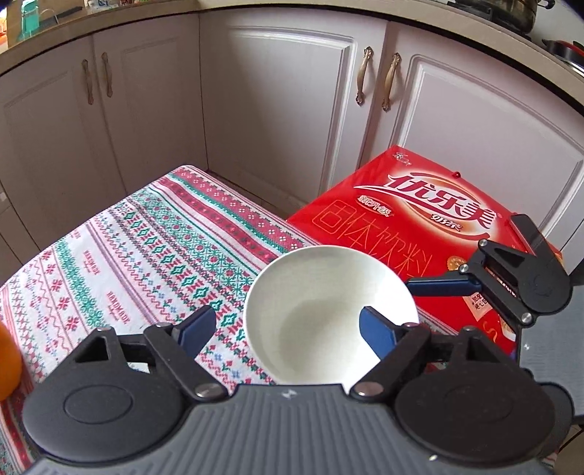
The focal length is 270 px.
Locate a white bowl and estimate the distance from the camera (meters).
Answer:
(330, 314), 0.203 meters

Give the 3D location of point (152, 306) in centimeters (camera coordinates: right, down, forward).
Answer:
(-11.7, 5.2, 20.8)

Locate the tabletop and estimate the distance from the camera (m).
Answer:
(146, 249), 0.248 m

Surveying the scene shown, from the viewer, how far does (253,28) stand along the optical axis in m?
0.576

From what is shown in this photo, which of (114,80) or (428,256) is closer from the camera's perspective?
(428,256)

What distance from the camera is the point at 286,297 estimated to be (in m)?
0.190

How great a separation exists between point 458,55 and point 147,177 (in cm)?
100.3

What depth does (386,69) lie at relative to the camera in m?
0.472

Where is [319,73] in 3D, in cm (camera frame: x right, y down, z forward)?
(7.4, -41.9, 56.8)

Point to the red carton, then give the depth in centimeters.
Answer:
(431, 227), 32.1 centimeters

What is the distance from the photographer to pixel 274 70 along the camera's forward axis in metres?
0.634

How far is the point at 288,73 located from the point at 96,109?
565 mm

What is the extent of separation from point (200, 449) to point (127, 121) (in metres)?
0.921

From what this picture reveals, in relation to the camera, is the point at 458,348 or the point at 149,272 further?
the point at 149,272

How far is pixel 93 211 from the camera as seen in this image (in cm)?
74.1

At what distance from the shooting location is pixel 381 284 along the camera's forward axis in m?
0.187

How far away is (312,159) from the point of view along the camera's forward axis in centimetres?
75.0

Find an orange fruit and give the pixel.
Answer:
[7, 365]

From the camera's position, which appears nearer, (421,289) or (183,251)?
(421,289)

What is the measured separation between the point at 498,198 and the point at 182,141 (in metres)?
1.020

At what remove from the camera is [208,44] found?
0.696 m
